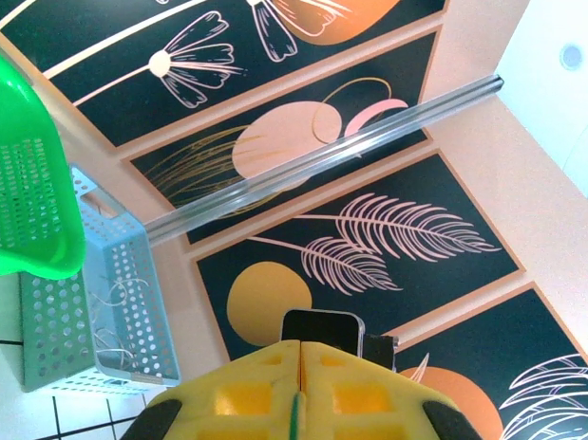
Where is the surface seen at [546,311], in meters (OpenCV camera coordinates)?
(0.485, 0.176, 0.715)

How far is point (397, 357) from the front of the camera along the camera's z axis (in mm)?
722

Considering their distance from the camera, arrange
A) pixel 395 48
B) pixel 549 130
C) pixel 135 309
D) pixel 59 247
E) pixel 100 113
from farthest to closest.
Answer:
pixel 549 130
pixel 395 48
pixel 135 309
pixel 100 113
pixel 59 247

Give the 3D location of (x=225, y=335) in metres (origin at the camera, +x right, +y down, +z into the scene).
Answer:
(-0.142, 0.240, 0.775)

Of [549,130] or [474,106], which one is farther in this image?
[549,130]

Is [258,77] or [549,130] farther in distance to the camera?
[549,130]

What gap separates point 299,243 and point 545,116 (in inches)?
79.23

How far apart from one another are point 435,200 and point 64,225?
0.71 metres

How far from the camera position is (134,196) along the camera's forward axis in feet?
2.47

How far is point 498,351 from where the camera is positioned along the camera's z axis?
0.70 metres

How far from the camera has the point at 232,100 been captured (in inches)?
25.07

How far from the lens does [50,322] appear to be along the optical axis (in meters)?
0.40

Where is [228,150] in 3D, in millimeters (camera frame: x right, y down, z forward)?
(-131, -139, 749)

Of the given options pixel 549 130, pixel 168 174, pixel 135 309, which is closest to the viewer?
pixel 135 309

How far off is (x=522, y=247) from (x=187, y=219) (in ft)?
2.36

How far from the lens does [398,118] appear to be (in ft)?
2.88

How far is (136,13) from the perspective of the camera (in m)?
0.45

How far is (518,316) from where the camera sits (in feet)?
2.36

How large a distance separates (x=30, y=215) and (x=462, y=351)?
2.390ft

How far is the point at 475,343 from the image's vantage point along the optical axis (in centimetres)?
71.2

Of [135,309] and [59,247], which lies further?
[135,309]

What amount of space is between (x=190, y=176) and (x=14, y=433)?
0.52 meters

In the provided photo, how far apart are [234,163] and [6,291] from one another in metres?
0.47
